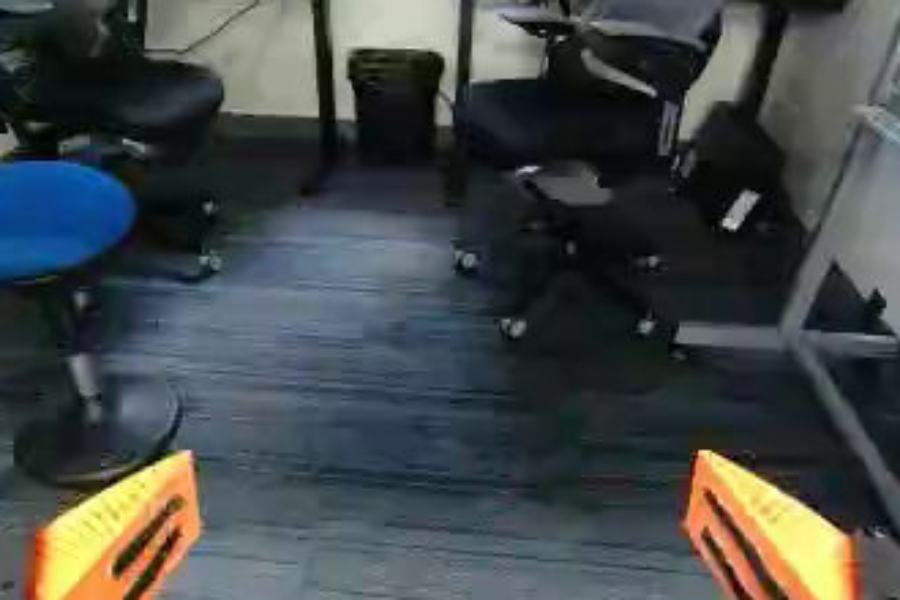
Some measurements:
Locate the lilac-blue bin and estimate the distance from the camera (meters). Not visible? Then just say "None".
None

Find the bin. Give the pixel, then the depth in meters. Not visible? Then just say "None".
[396, 105], 2.53 m

